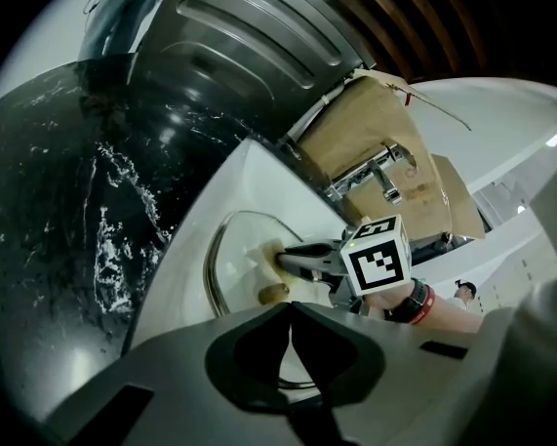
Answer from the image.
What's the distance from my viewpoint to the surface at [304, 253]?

25.8 cm

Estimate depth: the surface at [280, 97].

34.1 cm

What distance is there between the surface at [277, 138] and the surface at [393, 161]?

23.9 cm

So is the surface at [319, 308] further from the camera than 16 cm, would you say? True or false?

False

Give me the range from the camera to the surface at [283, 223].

34.6 cm

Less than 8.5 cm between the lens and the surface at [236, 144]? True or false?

False

